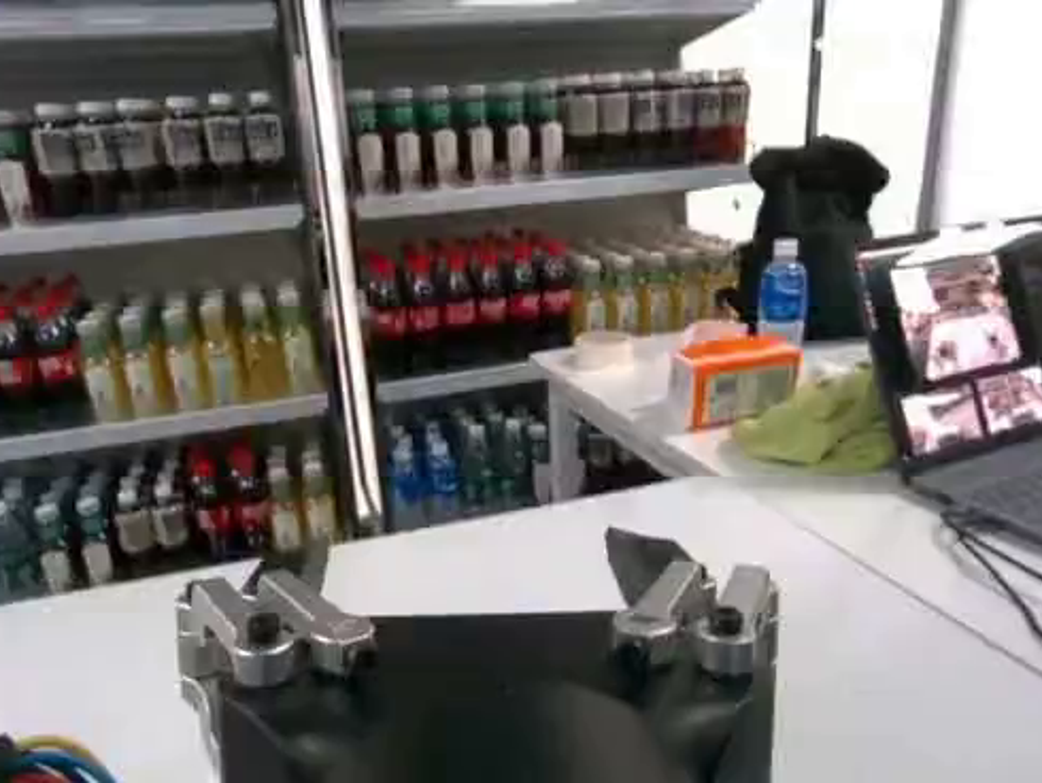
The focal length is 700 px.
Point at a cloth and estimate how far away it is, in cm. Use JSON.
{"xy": [821, 430], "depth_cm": 73.8}
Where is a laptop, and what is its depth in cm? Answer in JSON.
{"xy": [983, 322], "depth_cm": 73.5}
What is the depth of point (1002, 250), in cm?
75.8
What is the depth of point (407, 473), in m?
1.433
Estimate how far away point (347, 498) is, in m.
1.382
